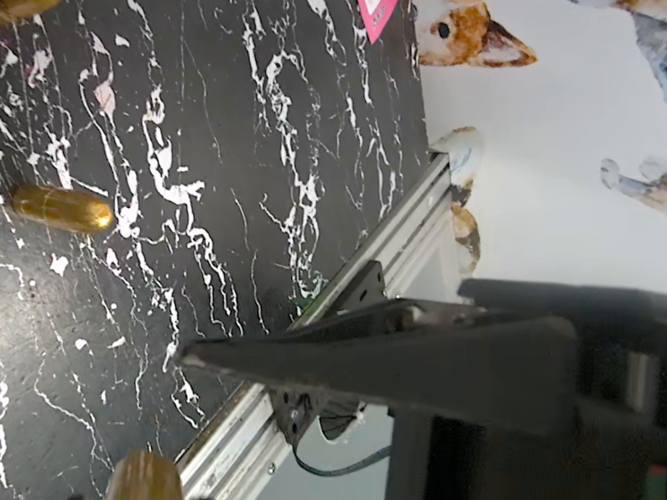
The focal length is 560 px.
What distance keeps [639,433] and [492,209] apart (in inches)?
26.30

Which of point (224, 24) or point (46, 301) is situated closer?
point (46, 301)

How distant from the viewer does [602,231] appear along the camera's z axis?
742 millimetres

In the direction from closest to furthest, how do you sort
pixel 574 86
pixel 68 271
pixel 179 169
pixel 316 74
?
pixel 68 271 < pixel 179 169 < pixel 316 74 < pixel 574 86

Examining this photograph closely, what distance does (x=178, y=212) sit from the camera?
0.380 metres

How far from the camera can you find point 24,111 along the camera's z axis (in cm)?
26.8

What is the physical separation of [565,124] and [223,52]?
0.429 metres

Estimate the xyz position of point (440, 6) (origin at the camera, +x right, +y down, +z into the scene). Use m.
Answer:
(0.109, -0.256, 0.681)

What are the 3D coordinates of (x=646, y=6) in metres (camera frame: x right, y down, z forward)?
(0.265, -0.209, 0.612)

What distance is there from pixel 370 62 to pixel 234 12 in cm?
20.6

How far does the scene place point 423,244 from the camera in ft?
2.401

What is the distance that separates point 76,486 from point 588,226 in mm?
615

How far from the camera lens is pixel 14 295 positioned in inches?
10.89

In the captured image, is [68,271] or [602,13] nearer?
[68,271]

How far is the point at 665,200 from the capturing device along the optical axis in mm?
696

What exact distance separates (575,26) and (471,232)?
0.260m

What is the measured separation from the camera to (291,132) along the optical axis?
19.03 inches

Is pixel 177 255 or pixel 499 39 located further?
pixel 499 39

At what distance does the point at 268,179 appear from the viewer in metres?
0.464

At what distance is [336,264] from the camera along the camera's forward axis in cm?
57.4

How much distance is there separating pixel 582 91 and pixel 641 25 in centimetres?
7.3

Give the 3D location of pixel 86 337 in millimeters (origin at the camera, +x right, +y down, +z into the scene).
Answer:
(-151, 52, 324)

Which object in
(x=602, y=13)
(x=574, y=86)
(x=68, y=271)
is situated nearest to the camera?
(x=68, y=271)
